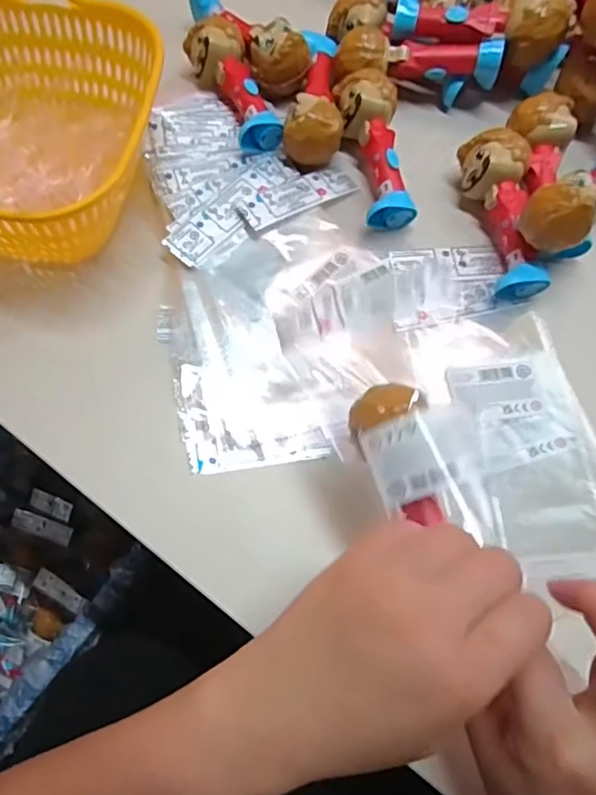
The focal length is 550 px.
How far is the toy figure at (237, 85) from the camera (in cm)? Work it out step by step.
Endpoints: (202, 20), (264, 153)
Real size ≈ 11.4 cm
Size in the image = √((264 − 202)² + (153 − 20)²) = 147 px
Depth = focal length × real size ÷ size in the image = 550 × 11.4 ÷ 147 = 42.7 cm
